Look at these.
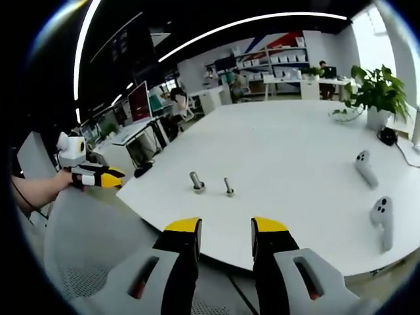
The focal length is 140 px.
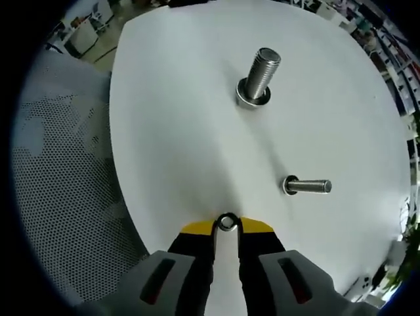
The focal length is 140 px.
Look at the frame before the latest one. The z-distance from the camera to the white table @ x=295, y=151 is 441 mm.
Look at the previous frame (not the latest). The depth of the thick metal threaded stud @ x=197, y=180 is 385 mm.
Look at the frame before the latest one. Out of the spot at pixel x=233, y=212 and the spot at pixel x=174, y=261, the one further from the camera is the spot at pixel x=233, y=212.
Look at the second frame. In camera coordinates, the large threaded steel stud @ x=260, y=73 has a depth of 92 mm.
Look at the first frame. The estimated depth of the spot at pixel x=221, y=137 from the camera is 679 mm.
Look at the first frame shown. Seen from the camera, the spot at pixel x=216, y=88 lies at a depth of 3543 mm.
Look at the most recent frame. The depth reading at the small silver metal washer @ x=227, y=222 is 120 mm.
